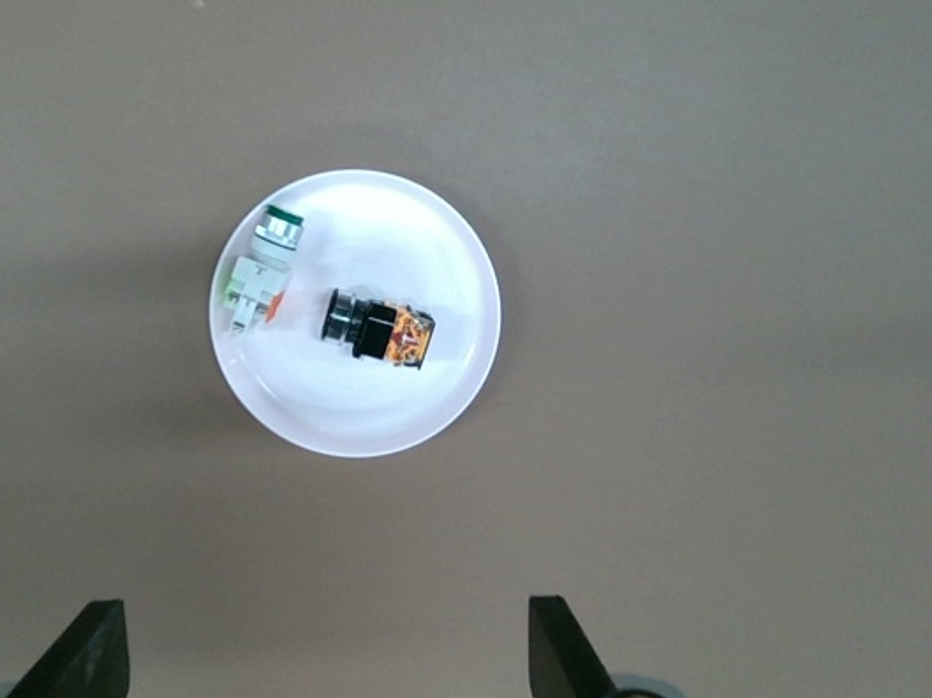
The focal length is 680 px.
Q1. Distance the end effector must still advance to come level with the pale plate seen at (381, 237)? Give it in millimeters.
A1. 288

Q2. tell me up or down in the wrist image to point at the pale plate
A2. up

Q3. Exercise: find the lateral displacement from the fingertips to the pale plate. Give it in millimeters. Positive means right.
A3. 19

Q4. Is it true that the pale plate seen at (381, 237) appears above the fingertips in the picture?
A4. yes

